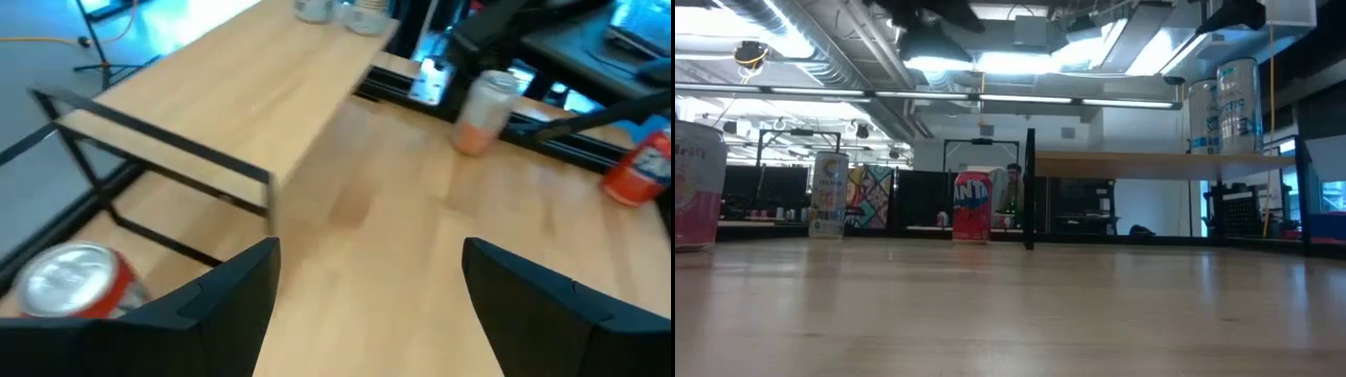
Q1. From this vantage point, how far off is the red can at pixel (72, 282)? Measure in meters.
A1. 0.222

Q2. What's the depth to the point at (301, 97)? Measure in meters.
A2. 0.348

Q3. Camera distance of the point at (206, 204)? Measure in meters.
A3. 0.422

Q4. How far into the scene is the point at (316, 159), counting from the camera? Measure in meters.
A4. 0.500

